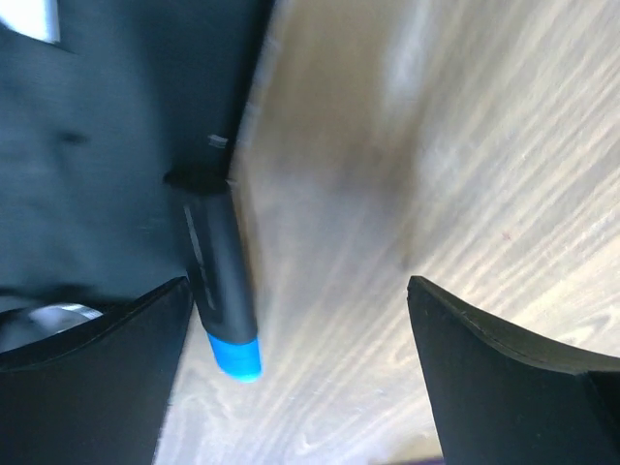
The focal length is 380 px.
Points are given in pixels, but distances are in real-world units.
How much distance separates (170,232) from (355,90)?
3.34 inches

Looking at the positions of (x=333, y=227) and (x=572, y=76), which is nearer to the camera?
(x=572, y=76)

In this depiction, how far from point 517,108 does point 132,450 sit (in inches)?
5.59

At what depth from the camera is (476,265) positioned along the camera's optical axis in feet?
0.509

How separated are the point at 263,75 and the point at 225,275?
72 mm

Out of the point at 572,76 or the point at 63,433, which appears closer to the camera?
the point at 63,433

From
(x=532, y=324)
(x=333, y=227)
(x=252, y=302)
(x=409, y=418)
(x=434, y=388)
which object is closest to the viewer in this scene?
(x=434, y=388)

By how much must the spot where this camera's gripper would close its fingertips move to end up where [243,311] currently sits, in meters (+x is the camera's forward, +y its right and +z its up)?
(0.007, -0.022, -0.012)

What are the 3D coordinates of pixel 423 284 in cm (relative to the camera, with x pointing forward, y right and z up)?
(13.1, 3.8, -1.7)

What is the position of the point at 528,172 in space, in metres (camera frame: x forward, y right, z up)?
(0.123, 0.070, 0.020)

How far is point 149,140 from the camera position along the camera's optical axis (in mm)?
115

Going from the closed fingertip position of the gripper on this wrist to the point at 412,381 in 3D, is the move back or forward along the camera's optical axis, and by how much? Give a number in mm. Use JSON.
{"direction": "forward", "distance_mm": 80}

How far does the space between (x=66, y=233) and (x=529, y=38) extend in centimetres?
16.1

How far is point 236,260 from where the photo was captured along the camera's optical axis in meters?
0.139

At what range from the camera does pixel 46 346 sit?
0.268 ft

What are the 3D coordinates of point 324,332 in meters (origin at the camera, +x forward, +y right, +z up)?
(0.190, 0.006, -0.049)

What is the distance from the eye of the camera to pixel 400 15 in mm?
91

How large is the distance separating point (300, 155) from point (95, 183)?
0.069 metres

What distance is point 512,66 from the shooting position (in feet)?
0.326

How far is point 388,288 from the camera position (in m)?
0.165

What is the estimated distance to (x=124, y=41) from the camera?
0.312ft

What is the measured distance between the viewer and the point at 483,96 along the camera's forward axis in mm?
105

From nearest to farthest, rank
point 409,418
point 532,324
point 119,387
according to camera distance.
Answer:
point 119,387, point 532,324, point 409,418

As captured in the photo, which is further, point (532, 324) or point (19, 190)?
point (532, 324)

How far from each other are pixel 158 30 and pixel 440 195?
0.319ft

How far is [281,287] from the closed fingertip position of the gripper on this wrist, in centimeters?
1.8

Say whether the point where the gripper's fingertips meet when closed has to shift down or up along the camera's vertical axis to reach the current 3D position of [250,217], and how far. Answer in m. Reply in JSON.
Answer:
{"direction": "up", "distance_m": 0.026}
